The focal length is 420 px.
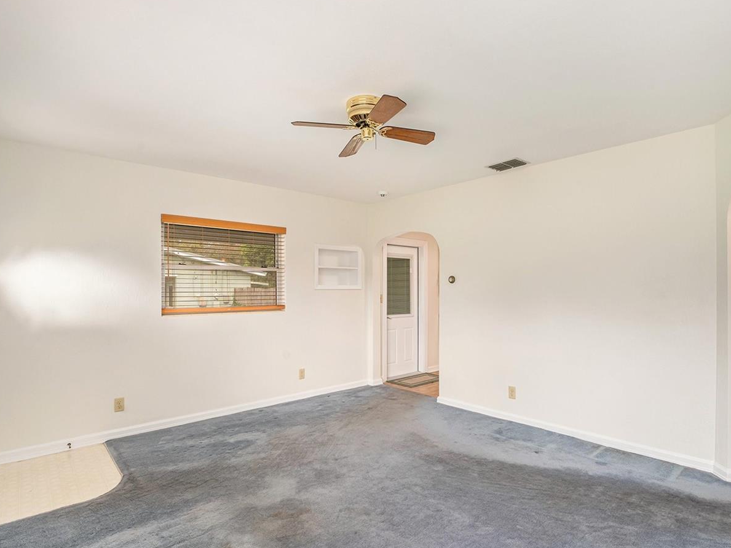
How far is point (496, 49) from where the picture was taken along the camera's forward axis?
2.11m

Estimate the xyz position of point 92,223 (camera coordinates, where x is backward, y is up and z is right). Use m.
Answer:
(-3.87, 0.43, -2.41)

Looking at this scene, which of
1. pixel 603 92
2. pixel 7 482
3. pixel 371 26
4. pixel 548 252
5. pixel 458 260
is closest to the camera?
pixel 371 26

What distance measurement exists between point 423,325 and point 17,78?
18.1 feet

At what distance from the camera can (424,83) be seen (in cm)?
246

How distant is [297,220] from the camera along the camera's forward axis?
17.2ft

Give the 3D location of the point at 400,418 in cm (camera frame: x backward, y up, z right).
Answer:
(-440, -154, 38)

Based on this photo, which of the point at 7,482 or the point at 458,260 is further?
the point at 458,260

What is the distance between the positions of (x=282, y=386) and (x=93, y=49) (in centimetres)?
376

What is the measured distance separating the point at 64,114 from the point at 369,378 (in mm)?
4398

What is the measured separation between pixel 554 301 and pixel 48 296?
4.44m

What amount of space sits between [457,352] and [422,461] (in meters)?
1.77

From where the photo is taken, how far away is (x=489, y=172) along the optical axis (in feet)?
14.3

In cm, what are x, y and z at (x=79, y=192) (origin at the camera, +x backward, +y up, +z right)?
(-382, 70, -248)

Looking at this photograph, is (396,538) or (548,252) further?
(548,252)

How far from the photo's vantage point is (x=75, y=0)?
6.04 ft

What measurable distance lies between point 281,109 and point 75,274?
2.41 m

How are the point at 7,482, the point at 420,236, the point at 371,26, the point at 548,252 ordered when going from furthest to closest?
1. the point at 420,236
2. the point at 548,252
3. the point at 7,482
4. the point at 371,26

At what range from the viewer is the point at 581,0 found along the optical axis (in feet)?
5.74

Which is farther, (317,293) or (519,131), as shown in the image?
(317,293)

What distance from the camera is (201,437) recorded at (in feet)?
12.7

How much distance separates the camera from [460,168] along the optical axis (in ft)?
13.7

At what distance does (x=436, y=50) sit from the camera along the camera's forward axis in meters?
2.12
